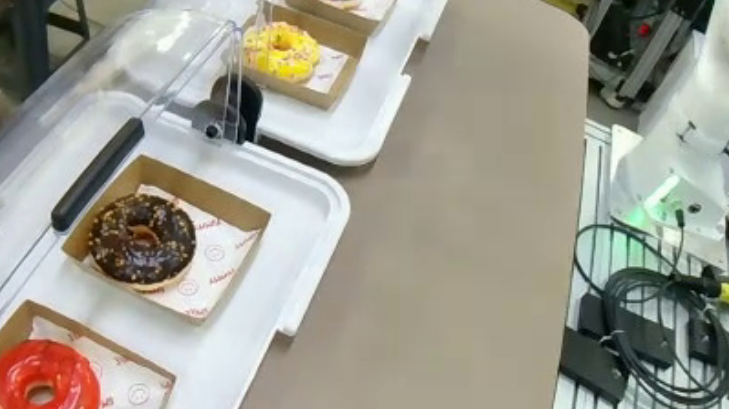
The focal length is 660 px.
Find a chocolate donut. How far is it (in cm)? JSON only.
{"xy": [141, 241], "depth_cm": 55.5}
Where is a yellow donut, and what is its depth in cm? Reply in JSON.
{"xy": [280, 50], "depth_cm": 75.1}
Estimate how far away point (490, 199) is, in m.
0.72
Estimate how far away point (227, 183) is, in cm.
63.5
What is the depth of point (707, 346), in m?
0.83
